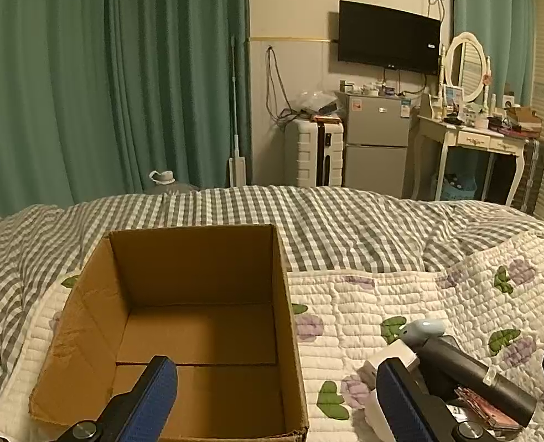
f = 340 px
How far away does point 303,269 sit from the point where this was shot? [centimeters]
approximately 44 cm
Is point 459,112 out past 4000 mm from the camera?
no
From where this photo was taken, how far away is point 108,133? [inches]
approximately 78 in
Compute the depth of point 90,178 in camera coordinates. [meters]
approximately 1.70 m
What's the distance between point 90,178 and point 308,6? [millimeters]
approximately 1685 mm
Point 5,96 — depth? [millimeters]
approximately 934 mm
